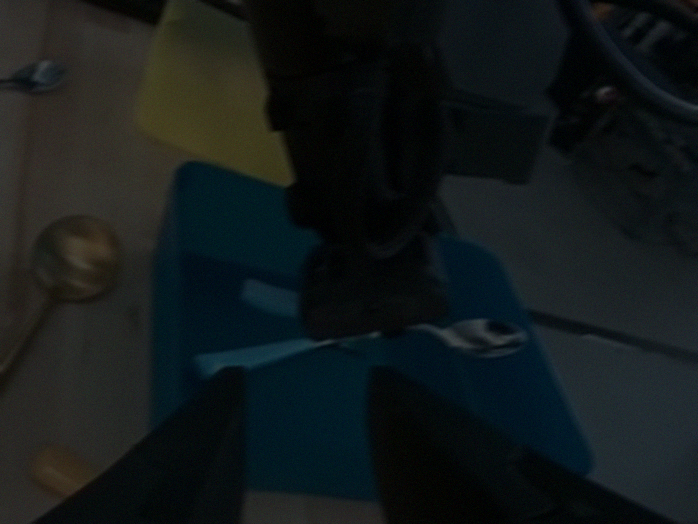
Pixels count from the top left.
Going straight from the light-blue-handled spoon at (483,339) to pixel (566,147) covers 348.8 cm.
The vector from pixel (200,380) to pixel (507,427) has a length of 21.1 cm.
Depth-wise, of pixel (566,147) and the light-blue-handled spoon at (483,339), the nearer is the light-blue-handled spoon at (483,339).
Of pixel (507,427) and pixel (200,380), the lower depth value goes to pixel (200,380).
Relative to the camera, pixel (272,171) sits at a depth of 51.4 cm.
